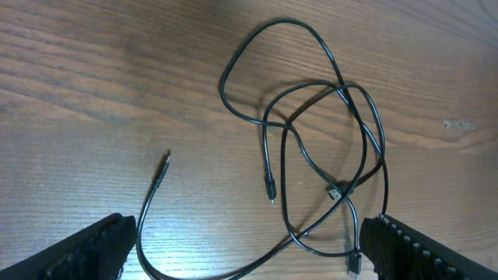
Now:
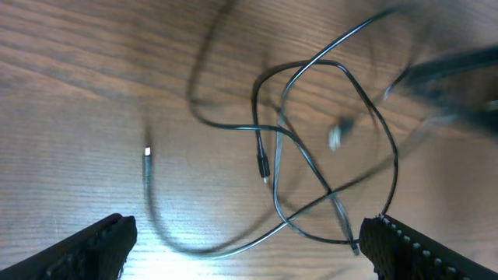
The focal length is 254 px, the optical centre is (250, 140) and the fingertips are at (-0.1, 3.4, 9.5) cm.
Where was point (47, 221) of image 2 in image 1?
[39, 244]
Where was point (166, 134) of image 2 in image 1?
[159, 154]
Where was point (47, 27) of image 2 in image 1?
[42, 53]
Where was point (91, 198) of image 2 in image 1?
[83, 219]
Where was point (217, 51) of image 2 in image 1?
[208, 72]
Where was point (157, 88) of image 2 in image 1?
[149, 109]
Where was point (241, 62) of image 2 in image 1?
[231, 82]
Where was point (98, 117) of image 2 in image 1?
[91, 138]
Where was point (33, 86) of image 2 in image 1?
[28, 110]
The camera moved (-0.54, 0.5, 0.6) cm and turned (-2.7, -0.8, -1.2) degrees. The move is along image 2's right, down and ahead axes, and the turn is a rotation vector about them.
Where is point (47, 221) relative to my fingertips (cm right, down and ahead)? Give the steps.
Match in image 1: (39, 244)
Lens distortion: small
Corrected for the turn = (39, 244) rotated by (2.7, 0.8, 1.2) degrees = (47, 225)
Shift in y = 225 - 221 = 4 px, too small to triangulate
Estimated depth ~ 21.0 cm
Right of the camera ~ -17.1 cm
Down from the camera ~ 6.8 cm
Offset = (right, down, depth) - fingertips = (-17.1, 6.8, 21.0) - (-0.1, 3.4, 9.5) = (-17.0, 3.4, 11.5) cm
Would the fingertips close on that exact spot? no
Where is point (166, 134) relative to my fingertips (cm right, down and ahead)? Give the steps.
Match in image 1: (159, 154)
Lens distortion: small
Corrected for the turn = (159, 154) rotated by (2.7, 0.8, 1.2) degrees = (163, 140)
Shift in y = 140 - 134 = 6 px, too small to triangulate
Estimated depth ~ 23.9 cm
Right of the camera = (x - centre x) * depth / focal length = (166 - 250) * 23.9 / 254 = -7.9 cm
Down from the camera = (y - centre y) * depth / focal length = (134 - 140) * 23.9 / 254 = -0.6 cm
Offset = (right, down, depth) - fingertips = (-7.9, -0.6, 23.9) - (-0.1, 3.4, 9.5) = (-7.8, -4.0, 14.4) cm
Would the fingertips close on that exact spot? no
